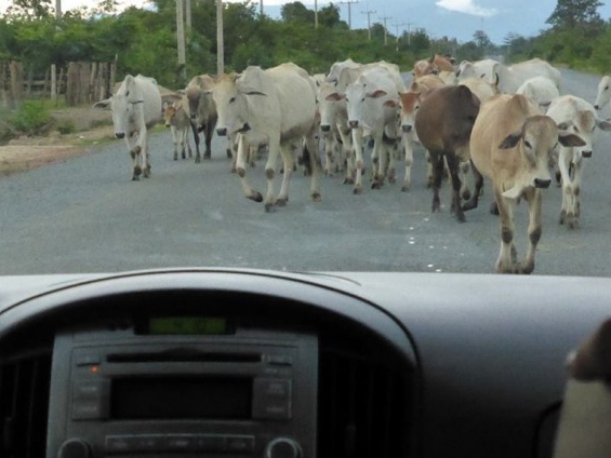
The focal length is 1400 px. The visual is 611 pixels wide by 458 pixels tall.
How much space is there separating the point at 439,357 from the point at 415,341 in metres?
0.07

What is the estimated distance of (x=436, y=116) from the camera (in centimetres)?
1671

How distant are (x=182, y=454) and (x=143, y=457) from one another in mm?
81

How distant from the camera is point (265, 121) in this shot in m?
18.0

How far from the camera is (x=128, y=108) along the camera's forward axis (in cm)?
2265

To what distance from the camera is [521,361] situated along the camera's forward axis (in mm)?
2952

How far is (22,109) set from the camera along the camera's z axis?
35647mm

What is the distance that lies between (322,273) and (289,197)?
12934mm

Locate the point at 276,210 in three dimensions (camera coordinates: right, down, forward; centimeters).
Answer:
(-31, -20, 1479)

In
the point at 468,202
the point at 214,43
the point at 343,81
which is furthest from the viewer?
the point at 214,43

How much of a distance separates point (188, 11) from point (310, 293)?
59371 mm

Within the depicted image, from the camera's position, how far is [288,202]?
15.7 meters

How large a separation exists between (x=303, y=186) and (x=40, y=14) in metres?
57.0

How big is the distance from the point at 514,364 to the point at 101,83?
1722 inches

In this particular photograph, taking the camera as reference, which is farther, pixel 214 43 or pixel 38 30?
pixel 214 43

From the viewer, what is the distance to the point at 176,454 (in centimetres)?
287

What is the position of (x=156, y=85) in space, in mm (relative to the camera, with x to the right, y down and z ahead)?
(-2798, -2687, 26264)

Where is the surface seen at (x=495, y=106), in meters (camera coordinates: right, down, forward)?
(1.88, -1.21, 13.81)

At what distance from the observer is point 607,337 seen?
1461mm

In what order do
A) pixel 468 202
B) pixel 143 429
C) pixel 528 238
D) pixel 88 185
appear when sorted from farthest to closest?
pixel 88 185 > pixel 468 202 > pixel 528 238 > pixel 143 429

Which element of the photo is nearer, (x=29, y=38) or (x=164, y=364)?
(x=164, y=364)

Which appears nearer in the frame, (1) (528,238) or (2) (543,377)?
(2) (543,377)

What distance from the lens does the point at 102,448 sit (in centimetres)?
289
